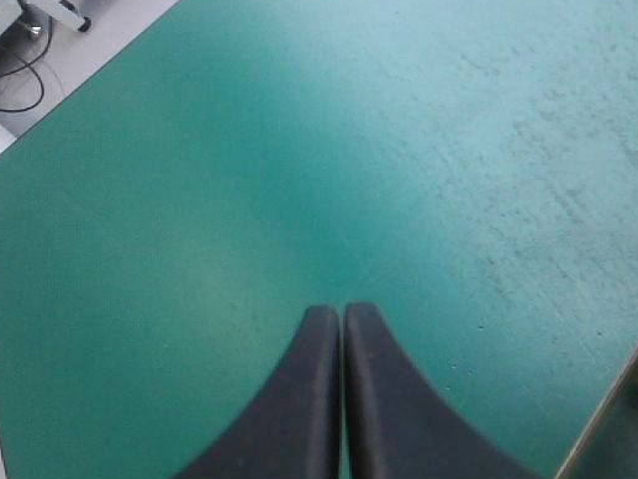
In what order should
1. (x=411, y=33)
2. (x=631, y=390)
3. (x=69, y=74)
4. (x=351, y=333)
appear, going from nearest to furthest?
(x=351, y=333), (x=631, y=390), (x=411, y=33), (x=69, y=74)

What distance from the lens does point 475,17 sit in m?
0.44

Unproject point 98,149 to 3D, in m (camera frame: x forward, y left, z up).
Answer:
(0.579, 0.208, 0.085)

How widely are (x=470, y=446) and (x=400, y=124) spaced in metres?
0.39

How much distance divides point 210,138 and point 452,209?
0.736 ft

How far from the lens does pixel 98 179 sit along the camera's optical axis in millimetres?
569

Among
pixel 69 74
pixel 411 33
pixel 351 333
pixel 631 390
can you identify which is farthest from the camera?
pixel 69 74

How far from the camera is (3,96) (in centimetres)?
196.1

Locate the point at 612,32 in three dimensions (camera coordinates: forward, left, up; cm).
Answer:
(39.7, -19.7, 13.8)

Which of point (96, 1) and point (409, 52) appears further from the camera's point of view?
point (96, 1)

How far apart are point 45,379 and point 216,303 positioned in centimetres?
17.3

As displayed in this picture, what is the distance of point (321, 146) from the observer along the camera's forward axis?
0.47 meters

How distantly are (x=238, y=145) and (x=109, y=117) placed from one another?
0.16m

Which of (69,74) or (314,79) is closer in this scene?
(314,79)

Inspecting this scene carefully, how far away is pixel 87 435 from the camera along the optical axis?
0.50 meters

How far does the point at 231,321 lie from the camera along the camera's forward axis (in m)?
0.47

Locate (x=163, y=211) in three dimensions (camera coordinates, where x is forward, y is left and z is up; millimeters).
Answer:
(526, 133, 24)

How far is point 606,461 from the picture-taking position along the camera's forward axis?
345 millimetres

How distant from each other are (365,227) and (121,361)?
0.744 feet

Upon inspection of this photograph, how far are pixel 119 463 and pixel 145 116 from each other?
293mm

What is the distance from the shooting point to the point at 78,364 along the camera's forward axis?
0.52 m

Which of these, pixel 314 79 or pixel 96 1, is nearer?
pixel 314 79

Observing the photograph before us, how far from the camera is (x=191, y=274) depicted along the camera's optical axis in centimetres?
49.6
